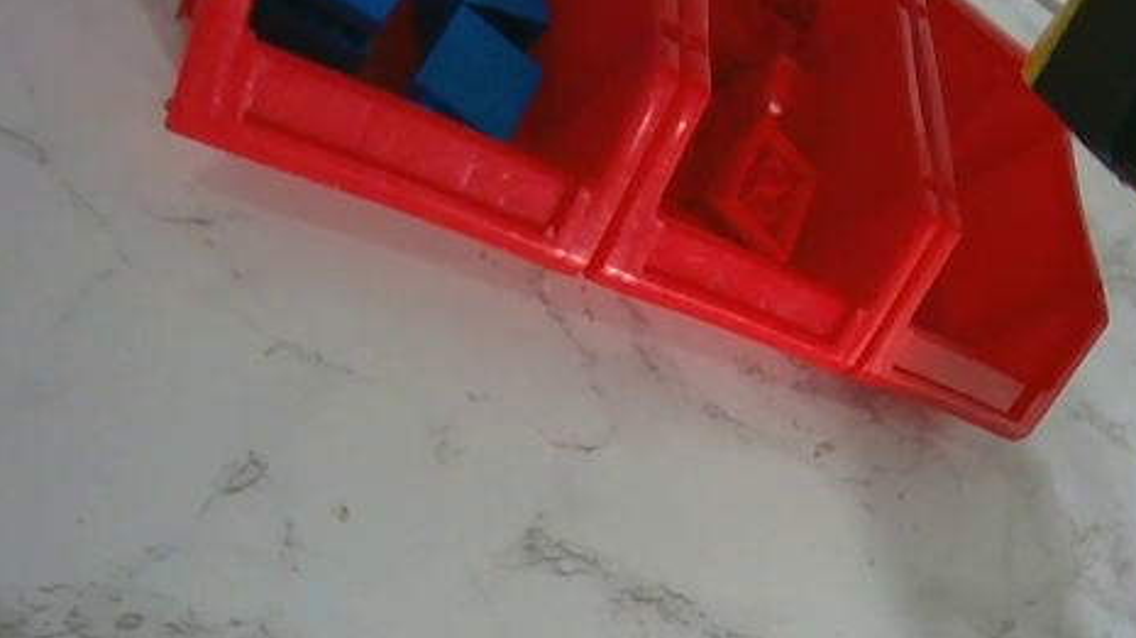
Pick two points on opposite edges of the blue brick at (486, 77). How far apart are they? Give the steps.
Actual size ≈ 3.2 cm
Opposite edges: (432, 49), (529, 100)
Size in pixels = sqrt((529 - 432)^2 + (100 - 49)^2) = 110 px
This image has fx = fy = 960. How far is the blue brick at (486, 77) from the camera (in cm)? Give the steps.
Distance = focal length * actual size / size in pixels = 960 * 3.2 / 110 = 27.9 cm
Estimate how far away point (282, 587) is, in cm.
24.2
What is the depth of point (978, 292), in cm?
46.2
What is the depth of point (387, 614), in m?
0.257
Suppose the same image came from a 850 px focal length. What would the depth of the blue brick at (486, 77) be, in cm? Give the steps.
Distance = focal length * actual size / size in pixels = 850 * 3.2 / 110 = 24.7 cm
